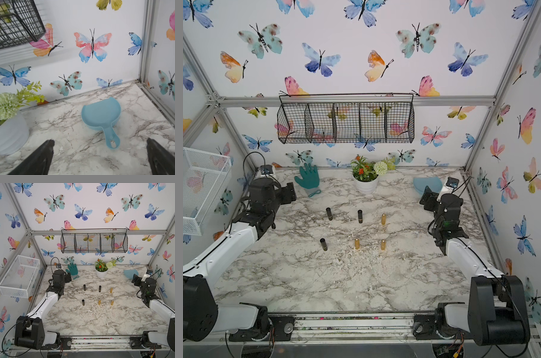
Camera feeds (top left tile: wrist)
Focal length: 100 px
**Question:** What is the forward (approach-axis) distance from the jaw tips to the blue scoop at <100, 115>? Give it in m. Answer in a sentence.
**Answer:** Counting only the direction the gripper points, the blue scoop at <100, 115> is ahead of the jaw tips by 0.221 meters.

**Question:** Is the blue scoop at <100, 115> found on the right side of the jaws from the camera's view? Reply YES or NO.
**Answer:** YES

